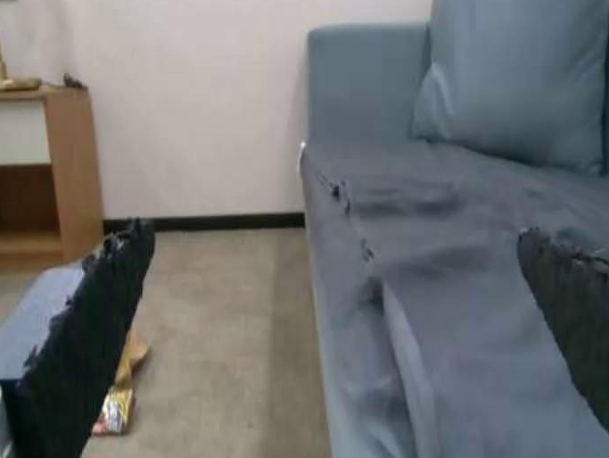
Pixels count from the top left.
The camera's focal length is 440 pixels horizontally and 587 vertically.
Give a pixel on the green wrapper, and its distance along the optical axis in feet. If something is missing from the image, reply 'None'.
None
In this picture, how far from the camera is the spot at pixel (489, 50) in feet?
~3.8 feet
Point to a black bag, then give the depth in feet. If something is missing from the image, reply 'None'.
None
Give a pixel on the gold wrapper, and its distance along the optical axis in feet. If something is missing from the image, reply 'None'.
(116, 408), 2.7 feet
